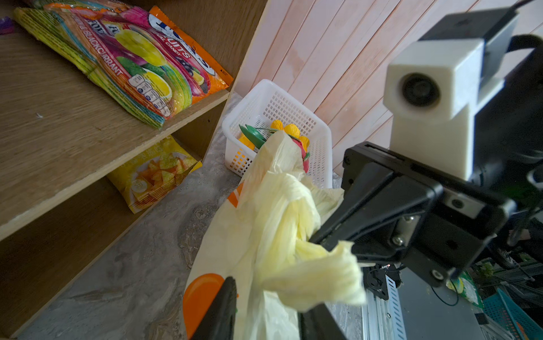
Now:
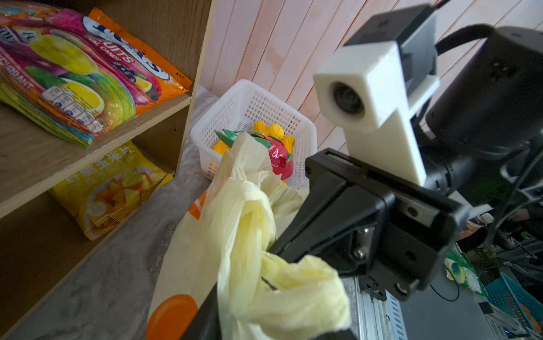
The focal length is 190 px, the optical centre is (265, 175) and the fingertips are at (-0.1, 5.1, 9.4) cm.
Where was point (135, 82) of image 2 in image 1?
[192, 75]
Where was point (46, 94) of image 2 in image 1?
[131, 81]
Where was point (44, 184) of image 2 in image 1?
[128, 155]
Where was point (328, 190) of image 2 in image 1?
[377, 178]
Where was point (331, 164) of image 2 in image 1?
[374, 155]
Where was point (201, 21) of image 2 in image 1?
[251, 26]
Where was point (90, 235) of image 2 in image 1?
[133, 208]
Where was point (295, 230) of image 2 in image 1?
[345, 213]
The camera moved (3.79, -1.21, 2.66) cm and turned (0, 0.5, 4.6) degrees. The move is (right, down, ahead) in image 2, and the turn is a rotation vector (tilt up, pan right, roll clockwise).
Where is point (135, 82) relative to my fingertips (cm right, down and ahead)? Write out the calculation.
In image 1: (192, 75)
Lens distortion: small
Corrected for the turn = (192, 75) rotated by (0, -0.5, -4.6) degrees = (182, 81)
Disparity in x = 182 - 135 = 47 px
Pixels from centre = 182 - 265 = -83 px
Depth = (focal length * move right - pixels from centre * move ahead) / disparity = (190 * 3.79 - (-83) * 2.66) / 47 = (720.1 - (-220.78)) / 47 = 940.88 / 47 = 20.0 cm
Right of the camera ≈ -13.7 cm
Down from the camera ≈ -9.2 cm
From the fingertips = (right, down, depth) - fingertips = (-13.7, -9.2, 20.0) - (-0.1, 5.1, 9.4) = (-13.6, -14.3, 10.6) cm
Is that point where the fingertips would close? no
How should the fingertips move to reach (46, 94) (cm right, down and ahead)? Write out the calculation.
In image 1: (131, 81)
Lens distortion: small
Corrected for the turn = (131, 81) rotated by (0, -0.5, -4.6) degrees = (121, 92)
Disparity in x = 121 - 46 = 75 px
Pixels from centre = 121 - 265 = -144 px
Depth = (focal length * move right - pixels from centre * move ahead) / disparity = (190 * 3.79 - (-144) * 2.66) / 75 = (720.1 - (-383.04)) / 75 = 1103.14 / 75 = 14.7 cm
Right of the camera ≈ -17.0 cm
Down from the camera ≈ -5.9 cm
From the fingertips = (right, down, depth) - fingertips = (-17.0, -5.9, 14.7) - (-0.1, 5.1, 9.4) = (-16.9, -11.0, 5.3) cm
Is that point where the fingertips would close? no
